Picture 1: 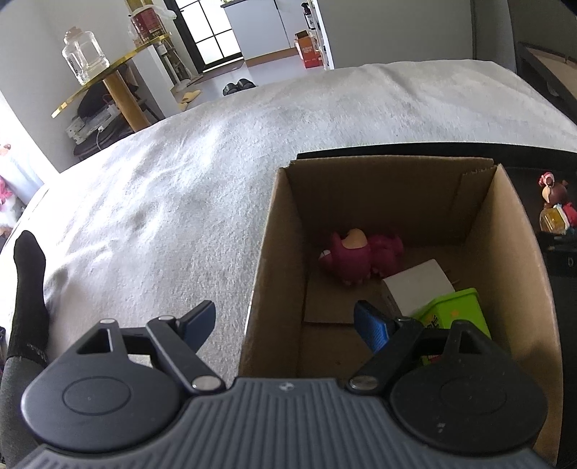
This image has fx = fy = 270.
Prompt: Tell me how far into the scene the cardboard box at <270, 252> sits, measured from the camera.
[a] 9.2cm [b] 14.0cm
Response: b

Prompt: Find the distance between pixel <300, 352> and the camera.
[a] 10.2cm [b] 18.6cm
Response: b

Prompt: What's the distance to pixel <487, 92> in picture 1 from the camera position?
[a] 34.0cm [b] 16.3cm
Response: a

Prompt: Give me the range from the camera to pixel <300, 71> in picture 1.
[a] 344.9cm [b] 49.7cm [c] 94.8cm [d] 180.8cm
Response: d

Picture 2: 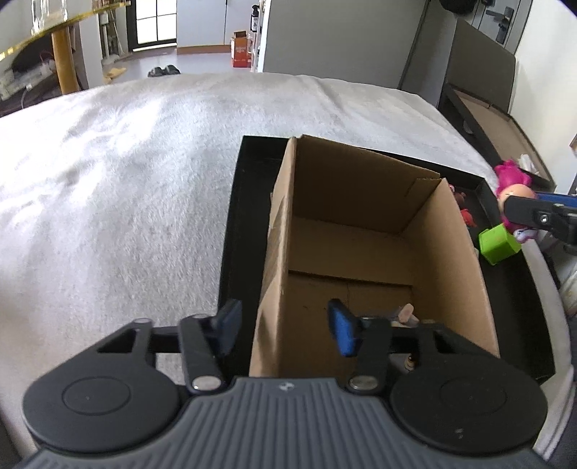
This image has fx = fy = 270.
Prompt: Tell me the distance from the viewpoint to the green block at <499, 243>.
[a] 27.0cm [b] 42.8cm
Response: a

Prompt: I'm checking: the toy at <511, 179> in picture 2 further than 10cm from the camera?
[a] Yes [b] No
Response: a

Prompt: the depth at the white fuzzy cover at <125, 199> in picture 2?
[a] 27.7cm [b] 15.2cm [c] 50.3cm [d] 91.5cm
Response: a

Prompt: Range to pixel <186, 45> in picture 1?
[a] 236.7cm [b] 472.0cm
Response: a

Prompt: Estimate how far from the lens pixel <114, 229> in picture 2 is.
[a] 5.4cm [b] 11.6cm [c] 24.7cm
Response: c

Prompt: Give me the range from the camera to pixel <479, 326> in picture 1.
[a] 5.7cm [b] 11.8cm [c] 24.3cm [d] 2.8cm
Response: b

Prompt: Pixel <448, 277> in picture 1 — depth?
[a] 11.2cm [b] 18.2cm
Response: b

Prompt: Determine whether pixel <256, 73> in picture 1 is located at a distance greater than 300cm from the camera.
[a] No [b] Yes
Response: a

